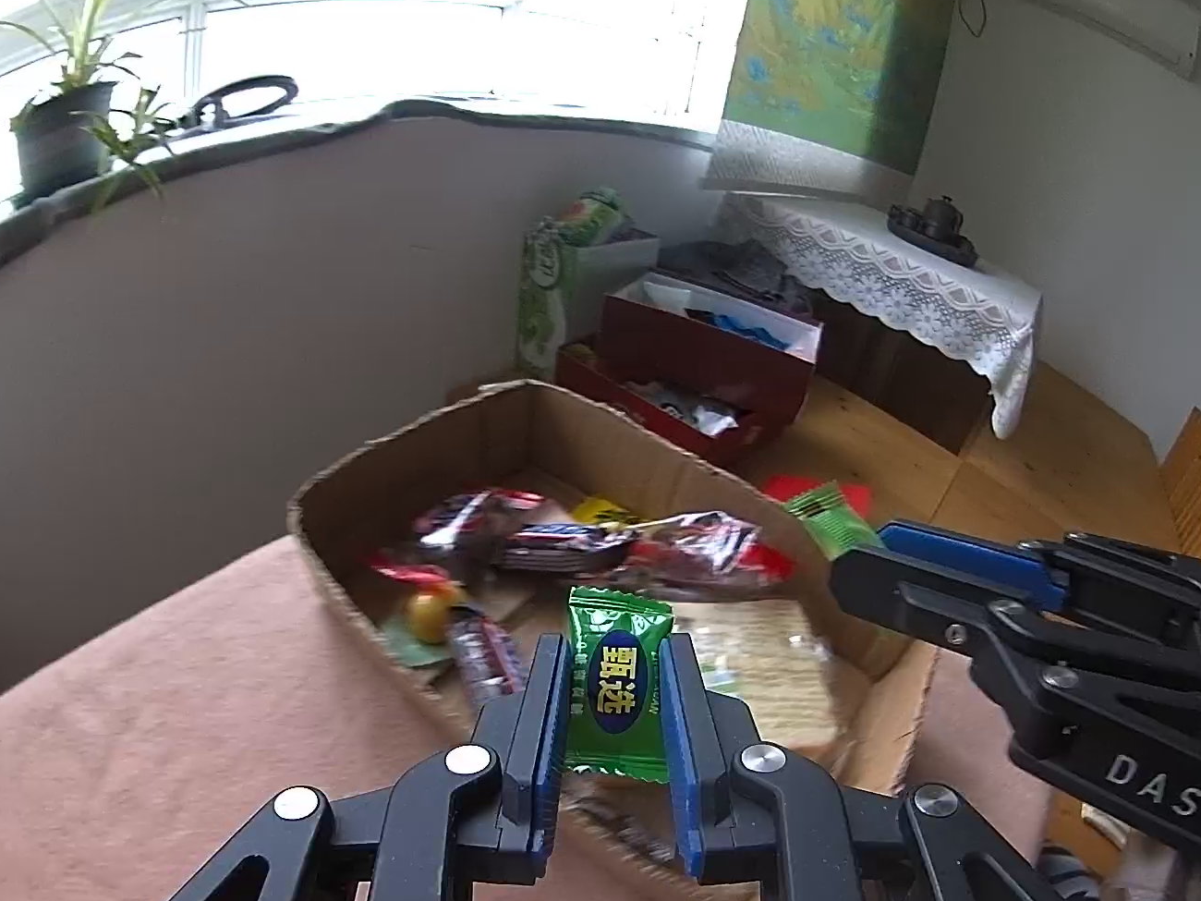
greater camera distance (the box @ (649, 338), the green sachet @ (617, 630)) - The box.
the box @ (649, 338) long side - 30.4 cm.
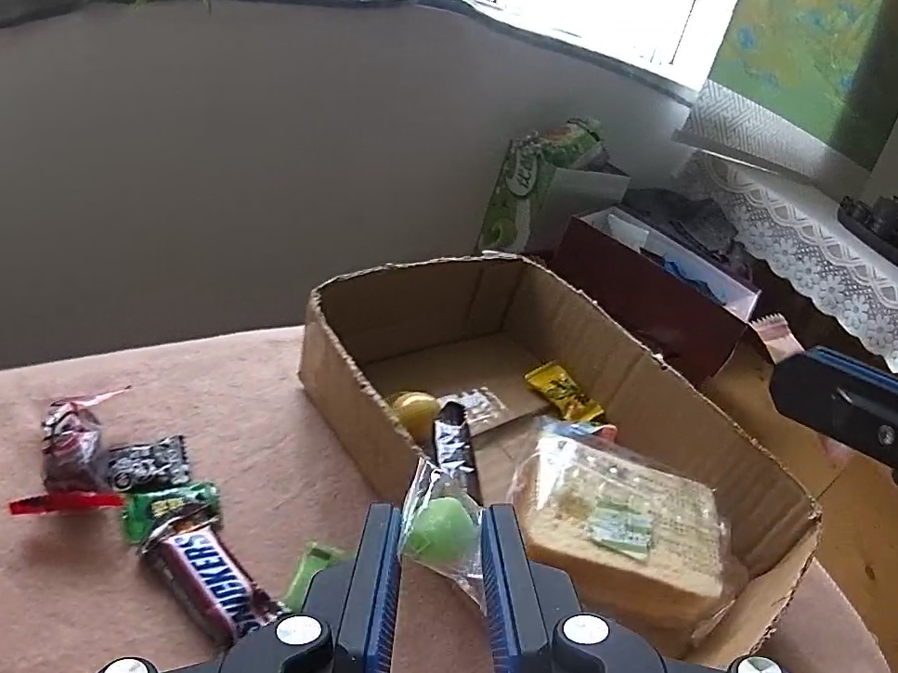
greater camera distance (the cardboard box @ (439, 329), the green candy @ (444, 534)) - The cardboard box.
